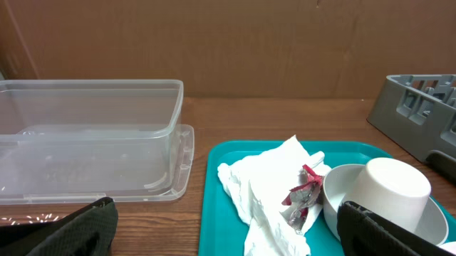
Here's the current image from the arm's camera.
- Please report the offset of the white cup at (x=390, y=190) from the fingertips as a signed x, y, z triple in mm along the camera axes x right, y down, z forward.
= (152, 25, 119)
